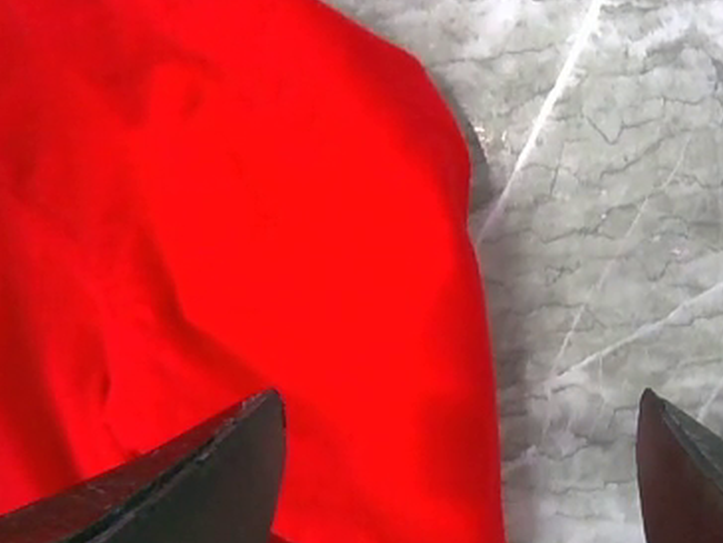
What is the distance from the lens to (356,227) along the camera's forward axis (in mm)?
197

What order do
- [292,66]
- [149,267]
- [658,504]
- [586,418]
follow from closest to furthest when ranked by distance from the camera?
[658,504], [292,66], [586,418], [149,267]

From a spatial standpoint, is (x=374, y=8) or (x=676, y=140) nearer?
(x=676, y=140)

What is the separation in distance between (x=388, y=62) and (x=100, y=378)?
121mm

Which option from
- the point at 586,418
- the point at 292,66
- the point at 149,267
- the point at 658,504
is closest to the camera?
the point at 658,504

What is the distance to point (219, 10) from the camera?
187 millimetres

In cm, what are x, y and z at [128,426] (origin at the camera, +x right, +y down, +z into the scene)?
(-6.4, 4.3, 22.5)

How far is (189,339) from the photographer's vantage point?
0.219 meters

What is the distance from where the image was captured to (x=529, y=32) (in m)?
0.207

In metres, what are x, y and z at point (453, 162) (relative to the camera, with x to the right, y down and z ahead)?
(0.023, -0.027, 0.191)

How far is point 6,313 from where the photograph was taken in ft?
0.804

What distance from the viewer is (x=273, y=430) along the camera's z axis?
0.471ft

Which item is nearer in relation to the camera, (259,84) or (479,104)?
(259,84)

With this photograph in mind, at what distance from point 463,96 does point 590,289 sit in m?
0.063

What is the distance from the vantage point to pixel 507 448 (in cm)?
21.3

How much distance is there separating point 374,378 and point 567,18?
0.350 feet

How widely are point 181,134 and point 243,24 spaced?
3.9cm

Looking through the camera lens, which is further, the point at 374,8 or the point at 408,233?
the point at 374,8

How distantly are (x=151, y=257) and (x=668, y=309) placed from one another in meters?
0.141

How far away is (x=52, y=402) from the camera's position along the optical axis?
0.241 metres

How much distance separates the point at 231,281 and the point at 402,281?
0.049m

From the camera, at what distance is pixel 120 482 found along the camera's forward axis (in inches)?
4.09

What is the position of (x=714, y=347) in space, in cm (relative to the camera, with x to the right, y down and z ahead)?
(9.2, 2.0, 19.3)
